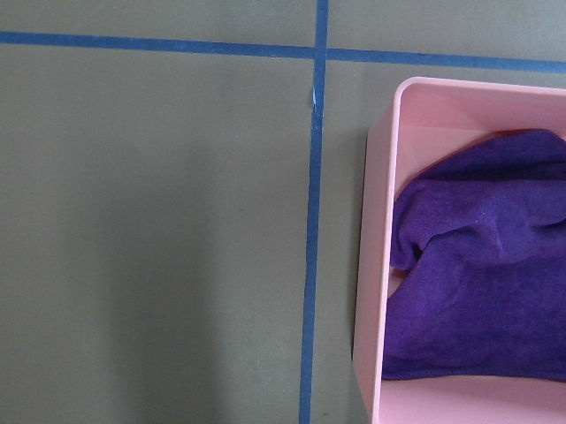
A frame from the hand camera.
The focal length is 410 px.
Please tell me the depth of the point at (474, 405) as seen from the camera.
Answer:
334 millimetres.
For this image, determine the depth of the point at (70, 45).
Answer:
347 millimetres.
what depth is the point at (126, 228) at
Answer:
352 millimetres.
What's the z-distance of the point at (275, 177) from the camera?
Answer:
357 millimetres.
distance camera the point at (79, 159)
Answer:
349 millimetres.
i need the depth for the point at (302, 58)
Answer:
355 millimetres.
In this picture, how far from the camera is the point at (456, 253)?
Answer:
345 millimetres.
